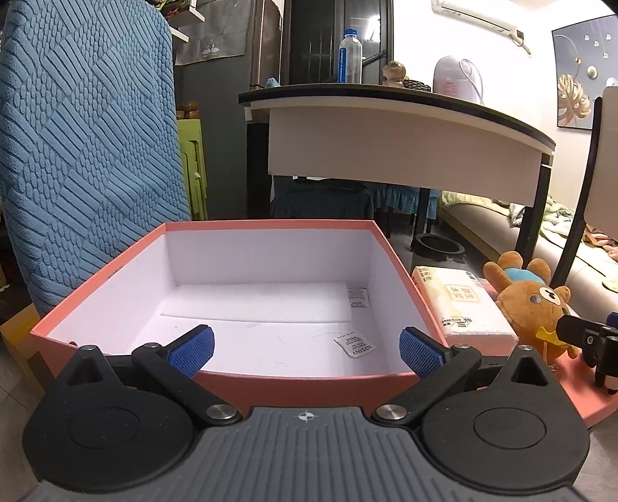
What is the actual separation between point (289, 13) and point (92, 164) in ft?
8.125

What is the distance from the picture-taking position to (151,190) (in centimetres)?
38.3

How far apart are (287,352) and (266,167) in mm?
423

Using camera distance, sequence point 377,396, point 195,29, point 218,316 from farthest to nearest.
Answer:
point 195,29 > point 218,316 > point 377,396

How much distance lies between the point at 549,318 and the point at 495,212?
4.623ft

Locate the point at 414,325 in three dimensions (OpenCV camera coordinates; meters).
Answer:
(0.092, 0.055, 0.229)

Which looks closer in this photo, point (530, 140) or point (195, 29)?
point (530, 140)

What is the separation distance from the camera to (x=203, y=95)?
1.578 m

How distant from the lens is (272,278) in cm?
45.7

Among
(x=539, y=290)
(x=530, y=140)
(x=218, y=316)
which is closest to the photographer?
(x=539, y=290)

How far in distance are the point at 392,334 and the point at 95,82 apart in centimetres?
46.5

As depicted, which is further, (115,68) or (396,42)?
(396,42)

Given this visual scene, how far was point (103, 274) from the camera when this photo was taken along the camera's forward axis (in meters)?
0.270

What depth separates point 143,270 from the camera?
0.360m

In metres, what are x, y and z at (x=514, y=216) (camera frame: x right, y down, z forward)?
(1.012, -0.212, 1.129)

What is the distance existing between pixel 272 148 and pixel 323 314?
37.7 cm

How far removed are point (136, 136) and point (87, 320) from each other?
262 millimetres

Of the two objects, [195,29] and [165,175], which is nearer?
[165,175]

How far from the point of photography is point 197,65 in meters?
1.495

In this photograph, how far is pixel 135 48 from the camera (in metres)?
0.291

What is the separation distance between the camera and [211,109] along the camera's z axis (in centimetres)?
161.0

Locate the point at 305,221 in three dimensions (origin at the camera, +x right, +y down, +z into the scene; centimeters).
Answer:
(-0.1, -5.6, 42.3)

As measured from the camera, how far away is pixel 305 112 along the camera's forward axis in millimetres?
535
